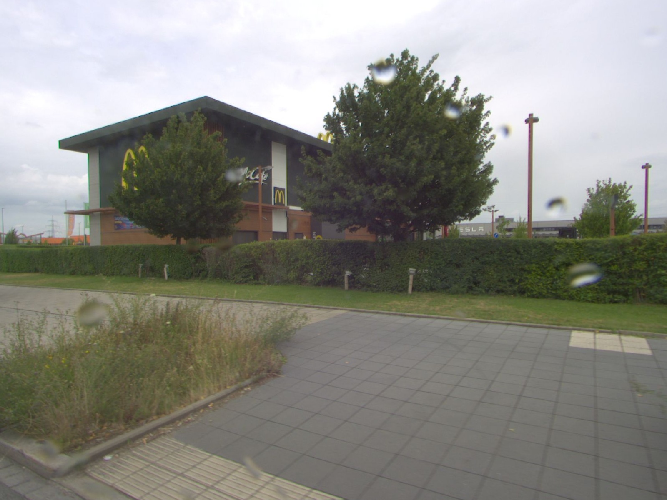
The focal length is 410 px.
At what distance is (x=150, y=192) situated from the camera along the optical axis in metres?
15.8

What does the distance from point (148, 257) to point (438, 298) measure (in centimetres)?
1325

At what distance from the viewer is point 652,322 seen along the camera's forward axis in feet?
21.5

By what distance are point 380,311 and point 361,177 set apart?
423cm

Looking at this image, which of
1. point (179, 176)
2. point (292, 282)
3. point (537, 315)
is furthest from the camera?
point (179, 176)

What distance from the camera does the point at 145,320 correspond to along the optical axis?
19.4 feet

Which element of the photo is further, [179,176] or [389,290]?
[179,176]

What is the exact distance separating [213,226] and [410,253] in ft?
31.6

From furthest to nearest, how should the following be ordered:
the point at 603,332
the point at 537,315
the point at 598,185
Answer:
1. the point at 598,185
2. the point at 537,315
3. the point at 603,332

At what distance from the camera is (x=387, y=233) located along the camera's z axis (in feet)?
35.6

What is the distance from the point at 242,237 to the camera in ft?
90.2

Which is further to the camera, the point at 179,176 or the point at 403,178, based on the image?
the point at 179,176

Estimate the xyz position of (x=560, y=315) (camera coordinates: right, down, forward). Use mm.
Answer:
(3980, 1109, 7155)

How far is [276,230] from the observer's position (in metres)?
30.1

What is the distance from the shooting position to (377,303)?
29.1 ft

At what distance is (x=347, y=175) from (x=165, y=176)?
843 cm

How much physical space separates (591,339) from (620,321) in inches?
56.1

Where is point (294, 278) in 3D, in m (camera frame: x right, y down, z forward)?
(-1.26, 0.90, 13.46)

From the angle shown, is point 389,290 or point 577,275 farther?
point 389,290

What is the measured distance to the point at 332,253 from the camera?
495 inches

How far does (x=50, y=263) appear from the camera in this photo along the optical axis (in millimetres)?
22281

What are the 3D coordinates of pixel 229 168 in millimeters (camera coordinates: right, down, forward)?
(-4401, -3316, 17439)

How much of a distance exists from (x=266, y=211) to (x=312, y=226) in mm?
5393
